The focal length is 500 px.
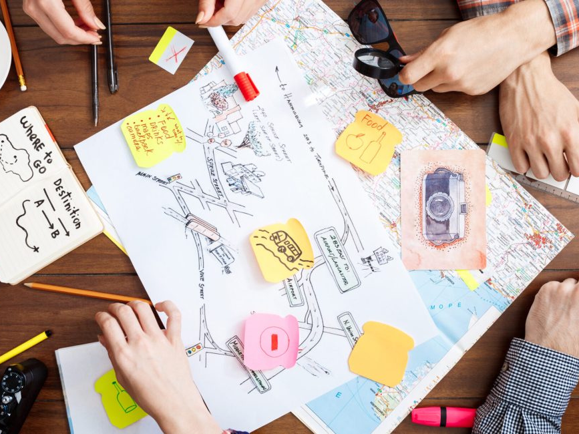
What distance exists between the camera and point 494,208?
870 millimetres

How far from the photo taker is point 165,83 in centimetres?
94

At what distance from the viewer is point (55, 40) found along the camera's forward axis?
2.99 ft

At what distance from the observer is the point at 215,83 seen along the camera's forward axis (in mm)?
931

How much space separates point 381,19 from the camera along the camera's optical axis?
2.90ft

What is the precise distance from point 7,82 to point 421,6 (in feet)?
2.56

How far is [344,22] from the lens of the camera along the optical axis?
919mm

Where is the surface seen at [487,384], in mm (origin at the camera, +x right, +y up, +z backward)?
(354, -300, -870)

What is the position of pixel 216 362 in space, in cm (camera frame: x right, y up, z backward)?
(-13, -26, -90)

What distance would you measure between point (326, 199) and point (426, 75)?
274mm

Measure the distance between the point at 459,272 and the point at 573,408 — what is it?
321 mm

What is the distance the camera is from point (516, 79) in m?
0.87

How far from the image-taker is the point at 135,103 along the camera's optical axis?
3.09 ft

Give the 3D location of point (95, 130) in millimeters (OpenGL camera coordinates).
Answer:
(-353, 159, -949)

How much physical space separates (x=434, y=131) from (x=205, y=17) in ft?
1.45

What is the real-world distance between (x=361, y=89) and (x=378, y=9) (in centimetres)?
14

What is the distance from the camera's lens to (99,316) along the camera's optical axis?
2.77ft

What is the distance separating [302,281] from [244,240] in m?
0.13
